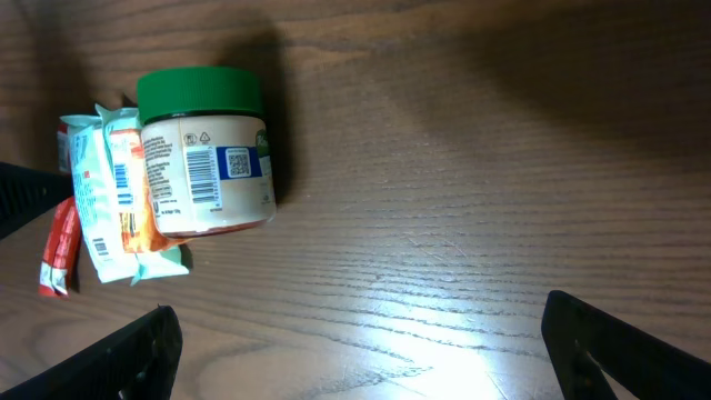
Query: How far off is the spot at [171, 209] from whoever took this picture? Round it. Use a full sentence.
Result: The range from the camera to the spot at [171, 209] is 0.18 meters.
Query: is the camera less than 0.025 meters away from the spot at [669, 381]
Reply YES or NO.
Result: NO
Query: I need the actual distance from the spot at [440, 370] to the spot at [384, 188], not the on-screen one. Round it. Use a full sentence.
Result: The estimated distance from the spot at [384, 188] to the spot at [440, 370] is 0.11 meters.
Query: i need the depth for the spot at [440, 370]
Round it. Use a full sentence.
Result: Along the camera's viewing axis, the spot at [440, 370] is 0.21 meters out.
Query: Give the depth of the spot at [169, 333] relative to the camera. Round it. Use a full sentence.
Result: The depth at the spot at [169, 333] is 0.09 meters.
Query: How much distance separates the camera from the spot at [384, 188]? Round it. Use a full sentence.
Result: The camera is separated from the spot at [384, 188] by 0.21 meters.
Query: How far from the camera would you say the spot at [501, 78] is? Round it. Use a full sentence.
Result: The spot at [501, 78] has a depth from the camera of 0.18 meters.
